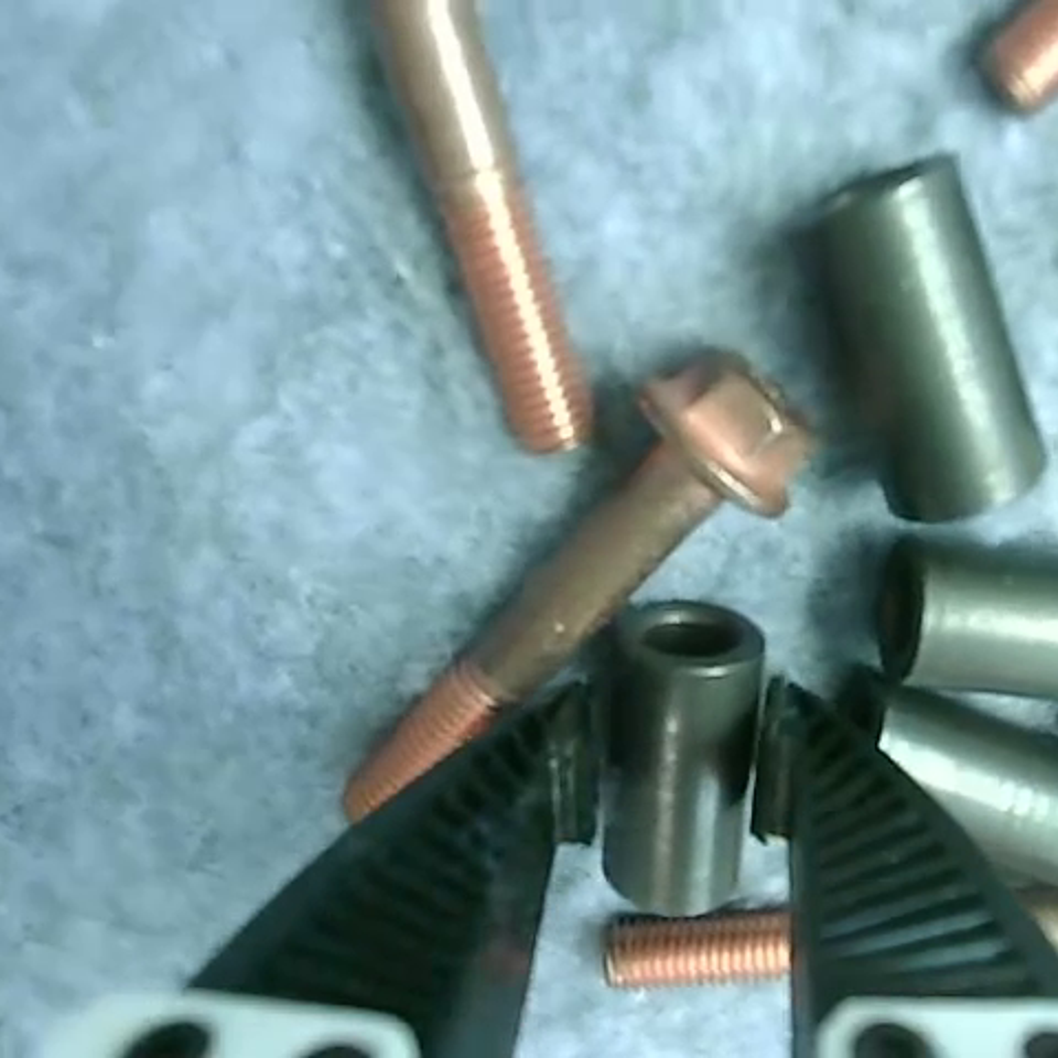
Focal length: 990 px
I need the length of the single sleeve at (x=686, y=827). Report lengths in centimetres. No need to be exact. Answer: 4 centimetres
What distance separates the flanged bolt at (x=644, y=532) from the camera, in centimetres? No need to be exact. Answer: 11 centimetres
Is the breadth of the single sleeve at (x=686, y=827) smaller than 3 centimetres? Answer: Yes
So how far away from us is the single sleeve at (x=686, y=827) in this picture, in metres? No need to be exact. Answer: 0.11 metres
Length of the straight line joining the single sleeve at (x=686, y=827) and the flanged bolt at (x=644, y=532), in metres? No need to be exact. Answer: 0.03 metres
